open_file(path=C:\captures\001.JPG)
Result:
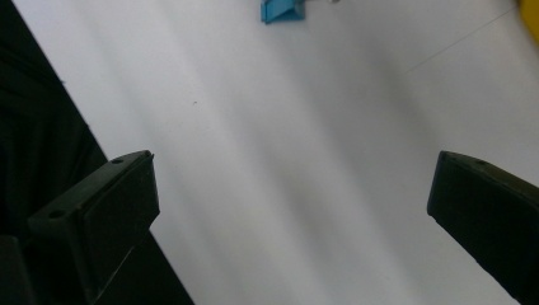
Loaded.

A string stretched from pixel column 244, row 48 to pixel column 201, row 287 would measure 17.8 cm.
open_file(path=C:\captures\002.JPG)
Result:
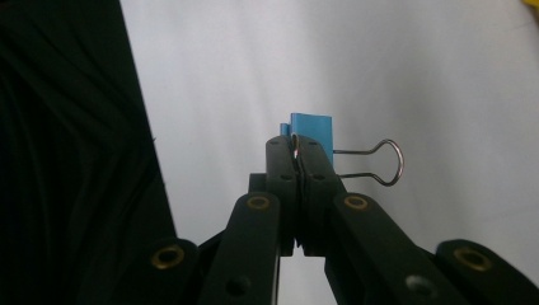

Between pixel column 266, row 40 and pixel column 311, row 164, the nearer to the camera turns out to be pixel column 311, row 164.
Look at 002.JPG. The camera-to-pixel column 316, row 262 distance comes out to 19.9 cm.
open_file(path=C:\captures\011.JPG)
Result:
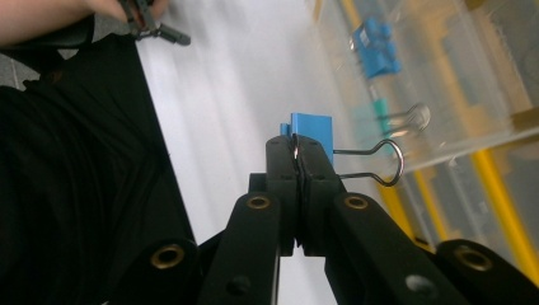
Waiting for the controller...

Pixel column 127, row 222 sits 46.5 cm from the camera.
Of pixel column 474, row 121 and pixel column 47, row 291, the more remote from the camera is pixel column 47, row 291.
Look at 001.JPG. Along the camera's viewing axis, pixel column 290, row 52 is 19.5 cm out.
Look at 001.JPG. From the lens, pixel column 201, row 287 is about 20.5 cm away.
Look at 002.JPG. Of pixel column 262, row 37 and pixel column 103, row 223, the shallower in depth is pixel column 262, row 37.
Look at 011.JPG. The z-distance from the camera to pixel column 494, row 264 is 5.7 cm.
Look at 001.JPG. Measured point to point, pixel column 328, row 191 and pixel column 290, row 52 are 10.2 cm apart.
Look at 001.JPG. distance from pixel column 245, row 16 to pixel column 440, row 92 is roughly 14.6 cm
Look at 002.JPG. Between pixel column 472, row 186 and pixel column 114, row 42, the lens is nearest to pixel column 472, row 186.
